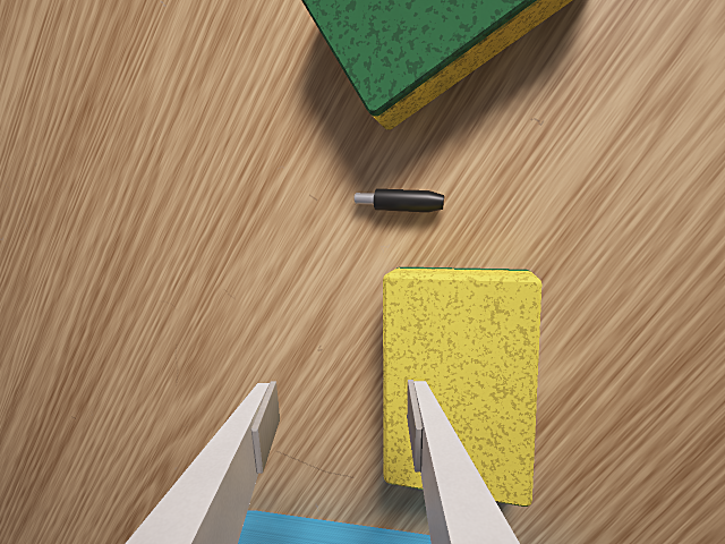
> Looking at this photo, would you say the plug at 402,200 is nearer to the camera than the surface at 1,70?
yes
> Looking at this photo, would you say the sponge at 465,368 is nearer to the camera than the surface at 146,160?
yes
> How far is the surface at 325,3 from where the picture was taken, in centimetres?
16.3
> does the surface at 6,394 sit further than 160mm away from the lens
yes
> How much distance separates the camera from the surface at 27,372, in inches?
11.1
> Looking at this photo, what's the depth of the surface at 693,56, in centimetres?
15.8
